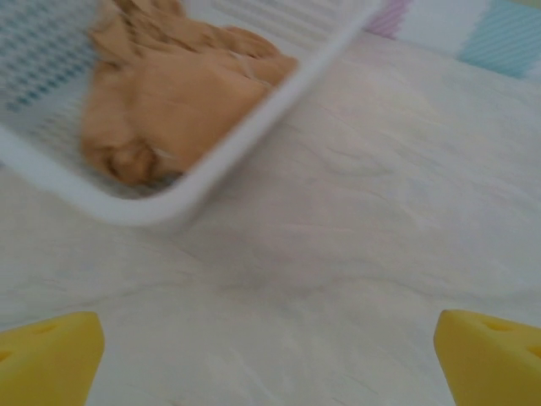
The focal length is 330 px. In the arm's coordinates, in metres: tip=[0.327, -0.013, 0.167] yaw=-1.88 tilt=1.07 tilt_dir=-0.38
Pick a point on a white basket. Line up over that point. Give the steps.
White basket: pixel (279, 103)
Where the gripper would land: (237, 387)
Error right in the picture ≈ 0.013 m
Error up in the picture ≈ 0.146 m
Picture right, in the arm's axes = (cos(yaw), sin(yaw)) = (cos(-1.88), sin(-1.88)) = (-0.304, -0.953)
Picture up, in the arm's axes = (-sin(yaw), cos(yaw)) = (0.953, -0.304)
Move = error right × picture right + error up × picture up = 0.013 × (-0.304, -0.953) + 0.146 × (0.953, -0.304) = (0.135, -0.057) m
Target = tip + move = (0.327, -0.013) + (0.135, -0.057) = (0.462, -0.070) m
Length of the move = √(0.135² + (-0.057)²) = 0.147 m
Lined up before moving (within 0.02 m)? 0.147 ≥ 0.02, so no
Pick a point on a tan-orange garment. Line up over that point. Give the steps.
Tan-orange garment: pixel (187, 101)
Where the gripper would land: (237, 387)
Error right in the picture ≈ -0.048 m
Error up in the picture ≈ 0.169 m
Picture right, in the arm's axes = (cos(yaw), sin(yaw)) = (cos(-1.88), sin(-1.88)) = (-0.304, -0.953)
Picture up, in the arm's axes = (-sin(yaw), cos(yaw)) = (0.953, -0.304)
Move = error right × picture right + error up × picture up = -0.048 × (-0.304, -0.953) + 0.169 × (0.953, -0.304) = (0.176, -0.006) m
Target = tip + move = (0.327, -0.013) + (0.176, -0.006) = (0.503, -0.019) m
Length of the move = √(0.176² + (-0.006)²) = 0.176 m
Lined up before moving (within 0.02 m)? 0.176 ≥ 0.02, so no
